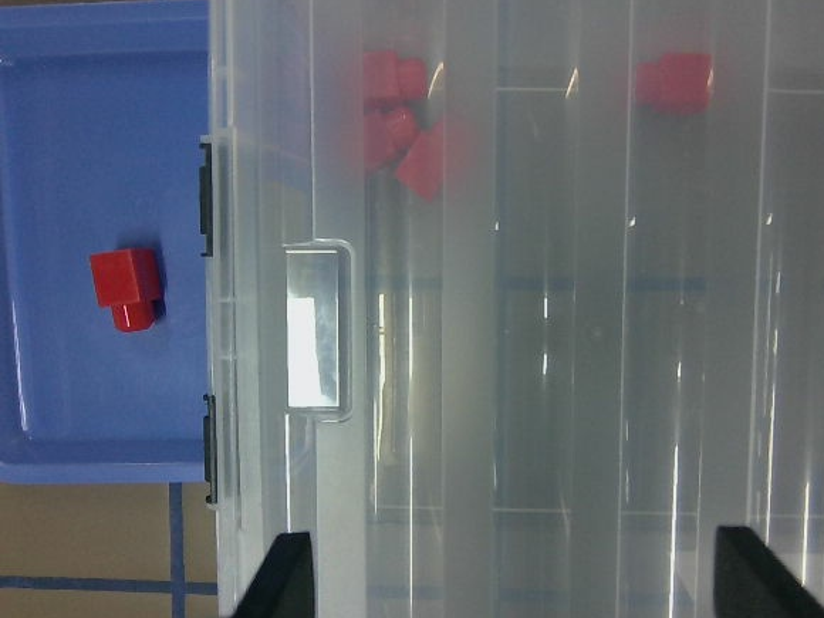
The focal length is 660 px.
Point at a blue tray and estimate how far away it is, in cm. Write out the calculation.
Pixel: (103, 80)
Edge pixels: (103, 4), (103, 480)
Apparent size = 480 − 4 = 476 px
Actual size ≈ 33.2 cm
Distance from the camera = focal length × actual size / apparent size = 660 × 33.2 / 476 = 46.0 cm
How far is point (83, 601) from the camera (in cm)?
50.6
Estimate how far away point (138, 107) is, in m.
0.468
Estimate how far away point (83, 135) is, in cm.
47.1
